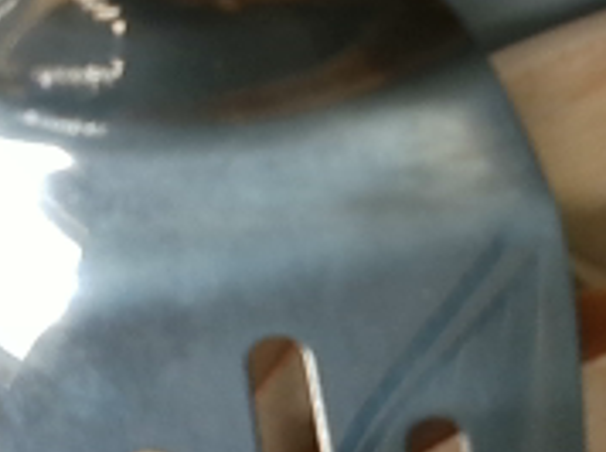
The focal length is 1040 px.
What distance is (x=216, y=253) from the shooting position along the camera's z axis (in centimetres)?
8.1

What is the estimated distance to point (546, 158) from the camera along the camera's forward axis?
0.12 meters

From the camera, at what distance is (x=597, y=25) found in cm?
11.3

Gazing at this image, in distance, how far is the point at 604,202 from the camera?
0.12m

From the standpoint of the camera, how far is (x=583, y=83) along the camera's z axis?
11.3 cm
